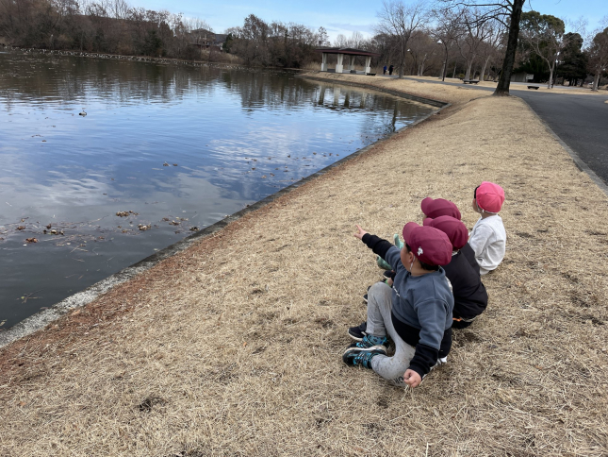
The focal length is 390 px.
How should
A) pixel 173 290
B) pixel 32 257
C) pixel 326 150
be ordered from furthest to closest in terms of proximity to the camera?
pixel 326 150 → pixel 32 257 → pixel 173 290

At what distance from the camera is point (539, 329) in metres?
3.09

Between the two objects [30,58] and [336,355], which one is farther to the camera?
[30,58]

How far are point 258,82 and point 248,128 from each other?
93.8ft

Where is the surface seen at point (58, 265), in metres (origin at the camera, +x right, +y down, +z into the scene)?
(-3.42, 0.52, 5.42)

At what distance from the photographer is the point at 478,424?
2.36 m

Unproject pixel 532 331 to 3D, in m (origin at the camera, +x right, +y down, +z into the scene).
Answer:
(1.81, 0.82, 3.07)

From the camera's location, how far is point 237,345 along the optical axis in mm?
3322

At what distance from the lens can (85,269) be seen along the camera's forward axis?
5.40m

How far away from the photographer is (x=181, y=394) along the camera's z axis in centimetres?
280

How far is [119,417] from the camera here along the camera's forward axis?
104 inches

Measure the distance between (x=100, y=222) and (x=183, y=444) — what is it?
213 inches

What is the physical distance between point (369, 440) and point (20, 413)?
8.07ft

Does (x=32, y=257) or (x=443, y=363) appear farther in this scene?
(x=32, y=257)

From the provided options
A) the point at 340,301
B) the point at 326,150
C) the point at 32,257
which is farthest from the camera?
the point at 326,150

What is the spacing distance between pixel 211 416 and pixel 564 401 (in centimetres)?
226

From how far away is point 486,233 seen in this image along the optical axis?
3598 mm

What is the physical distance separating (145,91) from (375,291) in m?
28.4

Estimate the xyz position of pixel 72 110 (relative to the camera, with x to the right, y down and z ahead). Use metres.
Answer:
(-10.14, -5.13, 16.95)

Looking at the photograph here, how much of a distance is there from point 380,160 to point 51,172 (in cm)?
839

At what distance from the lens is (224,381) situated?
2893 mm

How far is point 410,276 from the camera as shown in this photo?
260 cm
